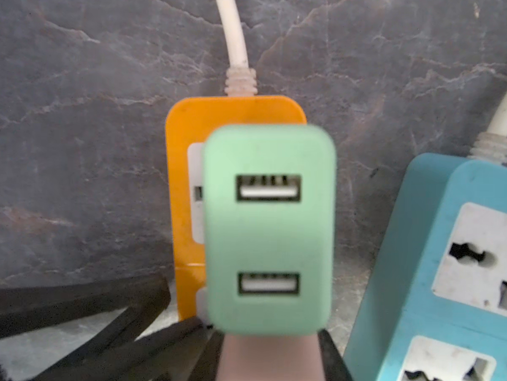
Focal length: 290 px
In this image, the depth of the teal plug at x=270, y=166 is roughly 5 cm.
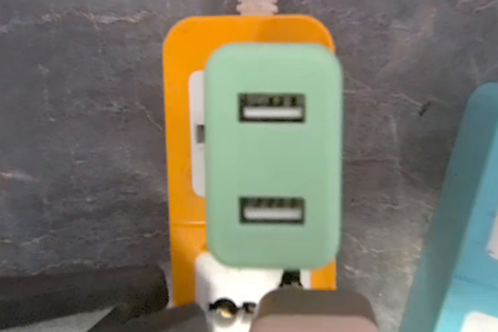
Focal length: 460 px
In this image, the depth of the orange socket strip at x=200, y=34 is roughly 13 cm.
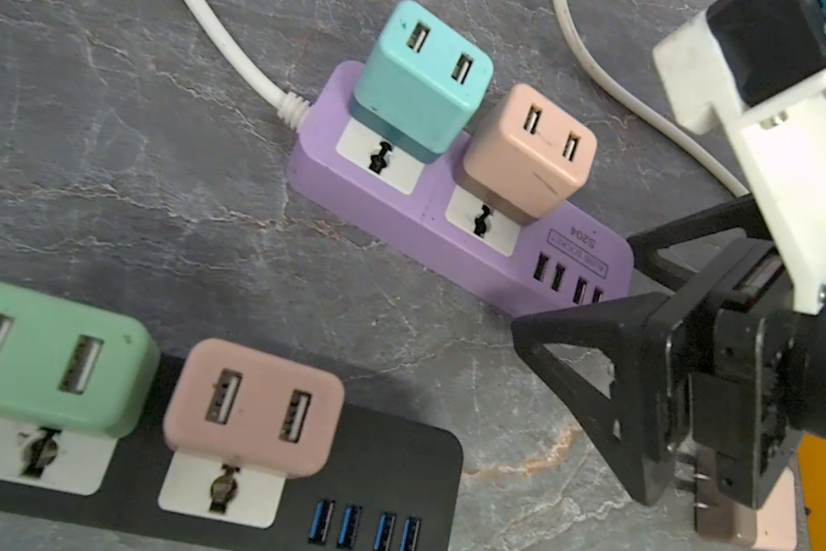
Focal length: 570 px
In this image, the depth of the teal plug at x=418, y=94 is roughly 21 cm.
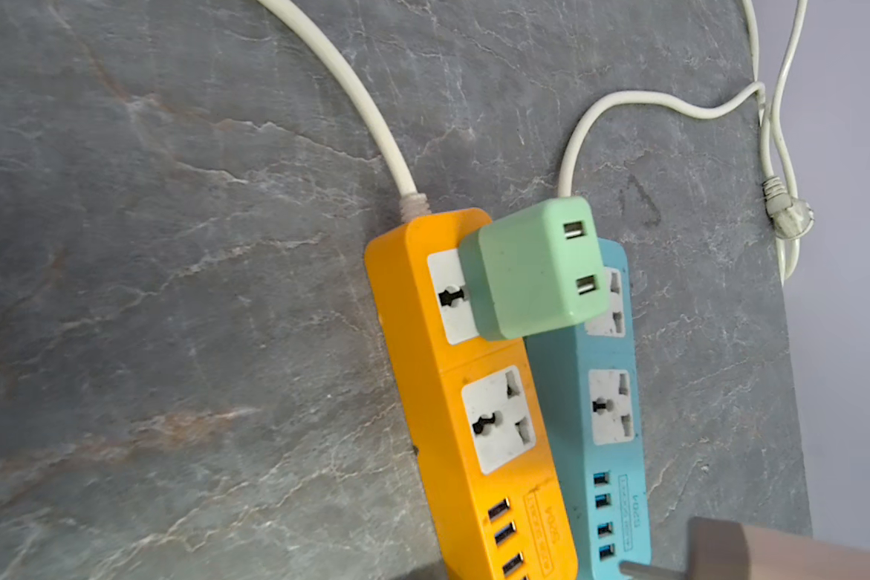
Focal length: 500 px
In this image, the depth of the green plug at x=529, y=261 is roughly 17 cm.
